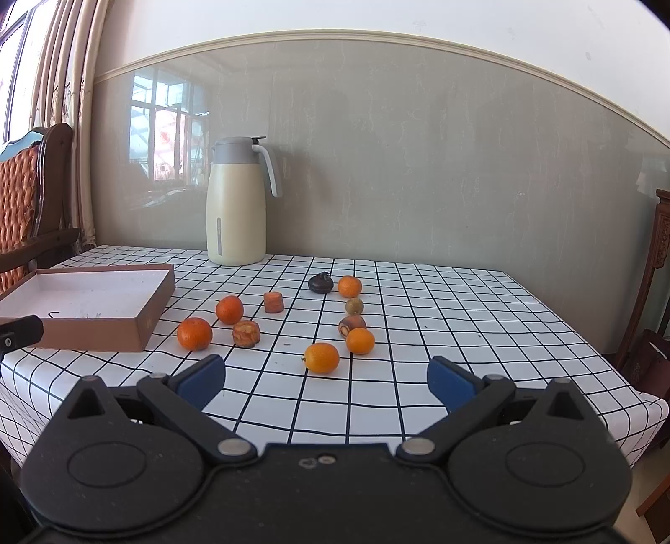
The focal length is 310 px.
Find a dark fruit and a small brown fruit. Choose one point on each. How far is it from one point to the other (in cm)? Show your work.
Dark fruit: at (319, 284), depth ≈ 53.0 cm
Small brown fruit: at (352, 322), depth ≈ 39.0 cm
Offset across the image ≈ 6.4 cm
Depth offset = 53.0 - 39.0 = 14.0 cm
Straight-line distance = √(offset across the image² + depth offset²) = √(6.4² + 14.0²) = 15.4 cm
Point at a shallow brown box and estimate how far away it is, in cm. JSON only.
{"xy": [96, 309], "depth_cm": 41.1}
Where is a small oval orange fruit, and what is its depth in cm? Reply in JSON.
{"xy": [194, 331], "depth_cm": 33.7}
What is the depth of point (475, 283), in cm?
62.1
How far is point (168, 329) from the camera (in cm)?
39.0
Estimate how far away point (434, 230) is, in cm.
72.5
